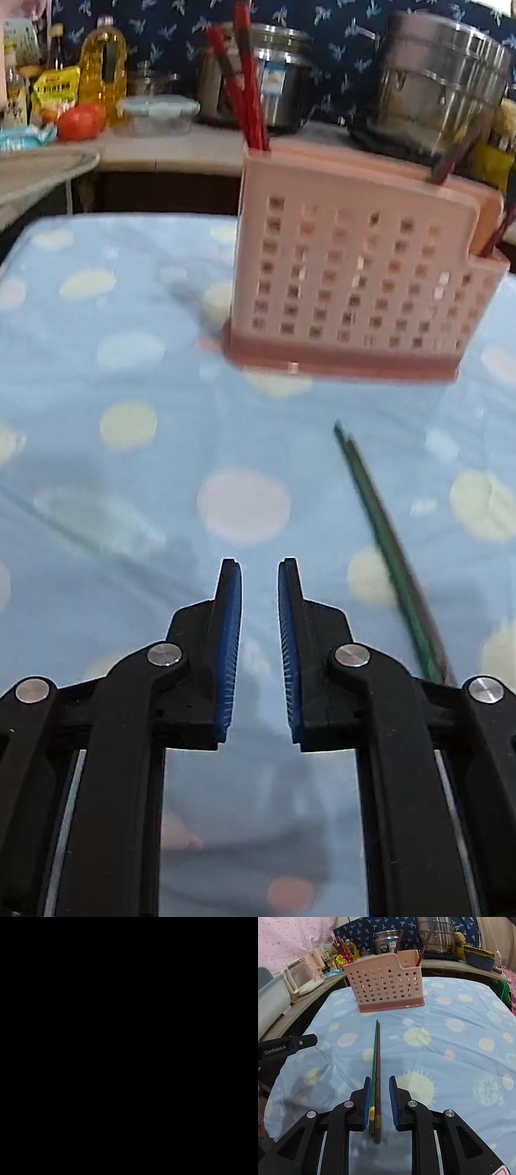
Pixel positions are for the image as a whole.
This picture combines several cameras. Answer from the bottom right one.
What depth would a depth sensor at the camera report for the dotted blue cloth at (458, 1046)? Answer: 198 millimetres
The spot at pixel (404, 1122): more than 29 millimetres from the lens or not? Answer: yes
nearer the camera? the spot at pixel (399, 952) or the brown stick at (378, 1072) Answer: the brown stick at (378, 1072)
If I'm looking through this camera, how far away is the spot at pixel (445, 1107)? Answer: 137 millimetres
Range to the spot at pixel (338, 983)? Answer: 616 millimetres
State how much farther from the camera the spot at pixel (351, 1021) is than the spot at pixel (370, 1044). Answer: 74 millimetres
